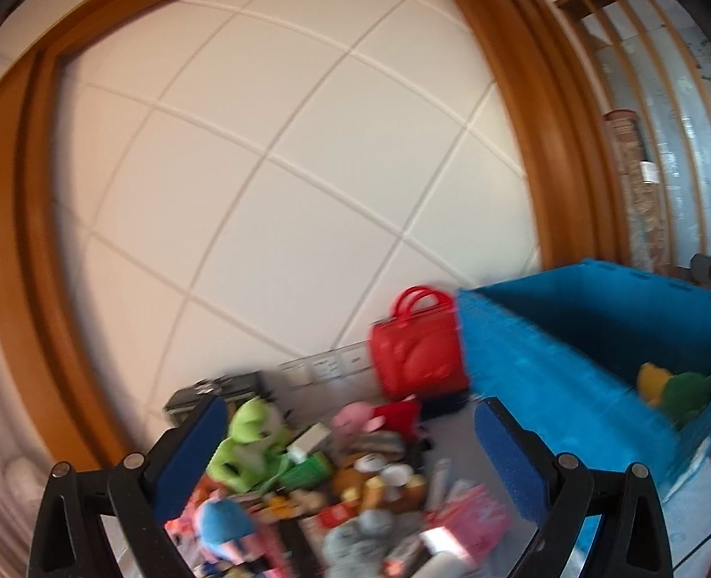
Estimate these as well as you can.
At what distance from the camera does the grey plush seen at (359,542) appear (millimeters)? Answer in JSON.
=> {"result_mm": 284}
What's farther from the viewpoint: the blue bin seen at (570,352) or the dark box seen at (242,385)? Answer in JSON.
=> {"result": "dark box"}
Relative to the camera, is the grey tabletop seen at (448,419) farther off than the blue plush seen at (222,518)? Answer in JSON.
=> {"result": true}
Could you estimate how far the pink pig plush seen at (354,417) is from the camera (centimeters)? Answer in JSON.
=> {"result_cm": 60.4}
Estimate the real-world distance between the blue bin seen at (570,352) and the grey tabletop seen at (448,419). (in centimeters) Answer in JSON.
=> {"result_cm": 45.0}
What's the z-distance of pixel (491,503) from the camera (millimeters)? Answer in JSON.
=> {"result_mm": 319}
